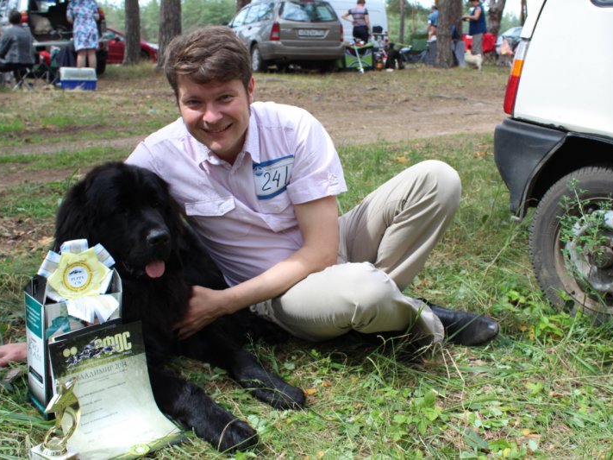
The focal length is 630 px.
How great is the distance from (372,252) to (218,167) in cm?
82

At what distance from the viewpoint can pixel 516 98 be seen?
3.05 metres

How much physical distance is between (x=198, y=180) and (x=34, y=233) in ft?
6.68

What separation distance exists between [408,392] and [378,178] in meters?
2.94

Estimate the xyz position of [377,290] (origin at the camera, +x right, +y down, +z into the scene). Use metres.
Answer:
(0.27, 0.23, 2.37)

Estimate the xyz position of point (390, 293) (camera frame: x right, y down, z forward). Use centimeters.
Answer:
(32, 24, 239)

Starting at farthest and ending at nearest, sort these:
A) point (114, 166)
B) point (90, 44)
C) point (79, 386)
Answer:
point (90, 44) → point (114, 166) → point (79, 386)

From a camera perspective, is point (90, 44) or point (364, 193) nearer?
point (364, 193)

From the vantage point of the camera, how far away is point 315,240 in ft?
8.71

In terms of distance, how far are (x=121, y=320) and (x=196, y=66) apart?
973 mm

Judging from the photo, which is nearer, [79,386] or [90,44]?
[79,386]

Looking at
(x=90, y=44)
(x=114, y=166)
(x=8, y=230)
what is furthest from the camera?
(x=90, y=44)

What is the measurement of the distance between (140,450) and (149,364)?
384 millimetres

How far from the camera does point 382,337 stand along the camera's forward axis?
2618 millimetres

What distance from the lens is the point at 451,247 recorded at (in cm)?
386

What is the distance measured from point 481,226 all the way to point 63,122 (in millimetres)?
6540

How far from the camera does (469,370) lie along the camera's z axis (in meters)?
2.58

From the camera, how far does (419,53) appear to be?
23.0 meters

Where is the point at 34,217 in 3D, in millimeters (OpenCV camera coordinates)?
(-1895, -84, 4414)

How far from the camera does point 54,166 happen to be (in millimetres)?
5918

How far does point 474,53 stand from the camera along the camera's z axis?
17670 mm

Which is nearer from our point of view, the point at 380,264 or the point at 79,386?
the point at 79,386

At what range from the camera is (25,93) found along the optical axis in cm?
1096
